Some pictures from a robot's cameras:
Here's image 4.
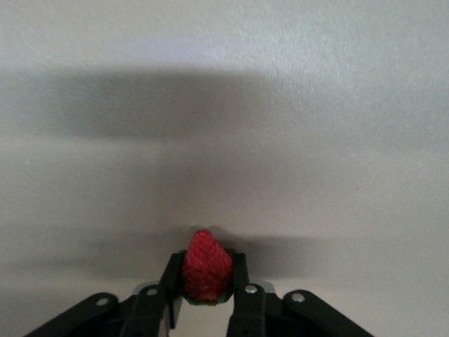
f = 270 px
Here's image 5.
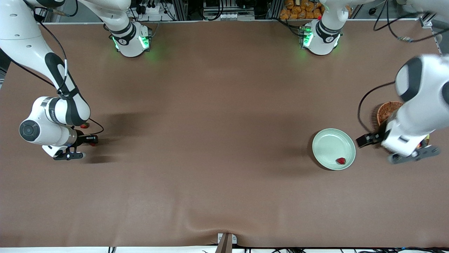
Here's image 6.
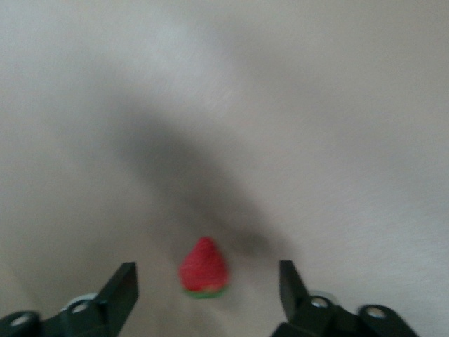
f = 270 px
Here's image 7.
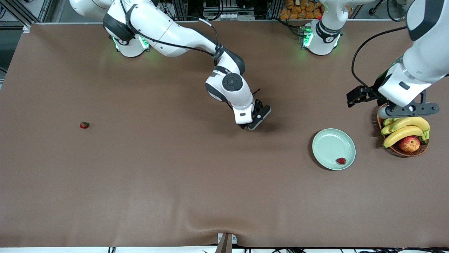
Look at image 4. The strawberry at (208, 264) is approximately 3 centimeters in width.
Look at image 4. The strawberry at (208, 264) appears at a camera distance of 14 centimeters.
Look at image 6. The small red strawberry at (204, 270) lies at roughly 19 centimeters from the camera.
